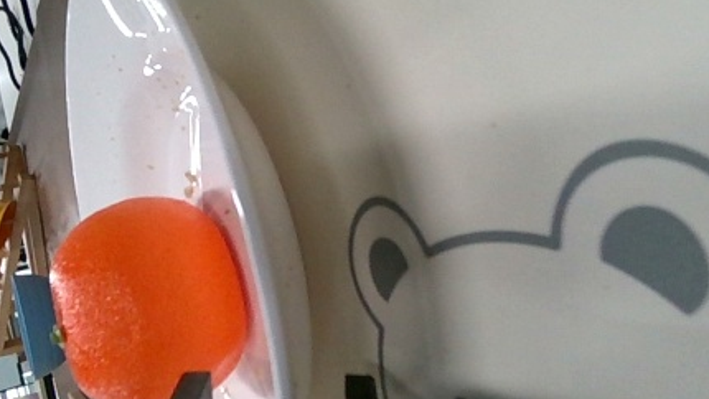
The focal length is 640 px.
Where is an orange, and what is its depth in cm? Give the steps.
Position in the image: (149, 305)
Edge pixels: (60, 327), (239, 282)
Size in the image = √((239 - 60)² + (327 - 282)²) = 185 px
Real size ≈ 6.2 cm
Distance from the camera = focal length · real size / size in the image = 640 · 6.2 / 185 = 21.4 cm
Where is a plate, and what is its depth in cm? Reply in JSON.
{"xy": [154, 132], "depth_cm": 25.8}
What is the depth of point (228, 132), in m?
0.14
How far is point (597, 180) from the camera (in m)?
0.10
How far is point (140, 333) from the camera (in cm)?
20.1
